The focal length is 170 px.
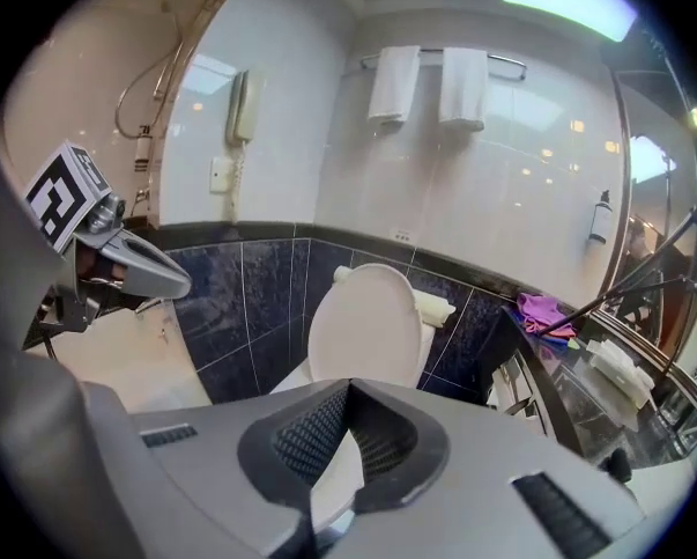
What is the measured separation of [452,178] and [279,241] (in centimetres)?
64.7

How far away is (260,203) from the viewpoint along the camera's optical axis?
0.52 m

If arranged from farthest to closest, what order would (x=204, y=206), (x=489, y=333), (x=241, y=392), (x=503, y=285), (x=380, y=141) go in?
(x=241, y=392), (x=380, y=141), (x=489, y=333), (x=503, y=285), (x=204, y=206)

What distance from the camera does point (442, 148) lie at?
0.46 metres

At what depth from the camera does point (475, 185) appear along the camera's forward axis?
0.44 m

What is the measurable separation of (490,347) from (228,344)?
0.93 m

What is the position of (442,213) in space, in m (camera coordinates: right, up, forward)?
(0.304, 0.219, 0.516)

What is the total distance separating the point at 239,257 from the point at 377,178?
1.806 ft

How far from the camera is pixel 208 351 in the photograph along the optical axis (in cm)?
48.3

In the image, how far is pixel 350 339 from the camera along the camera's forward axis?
0.51 m

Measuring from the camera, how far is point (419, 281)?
0.60 meters

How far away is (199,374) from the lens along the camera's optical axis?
457mm

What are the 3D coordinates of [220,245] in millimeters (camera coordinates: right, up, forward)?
(-378, 103, 449)

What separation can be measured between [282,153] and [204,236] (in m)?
0.38

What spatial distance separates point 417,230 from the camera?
56.7 centimetres

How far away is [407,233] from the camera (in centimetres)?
58.6

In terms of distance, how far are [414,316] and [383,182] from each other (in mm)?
477

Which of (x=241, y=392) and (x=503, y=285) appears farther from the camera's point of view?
(x=241, y=392)

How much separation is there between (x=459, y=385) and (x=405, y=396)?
0.77 meters

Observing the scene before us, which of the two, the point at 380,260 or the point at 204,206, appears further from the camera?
the point at 380,260

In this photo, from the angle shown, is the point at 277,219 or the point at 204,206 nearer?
the point at 204,206

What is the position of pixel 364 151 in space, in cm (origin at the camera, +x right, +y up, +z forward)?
(6.0, 49.1, 59.0)

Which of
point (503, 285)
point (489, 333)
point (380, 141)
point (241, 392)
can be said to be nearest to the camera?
point (503, 285)
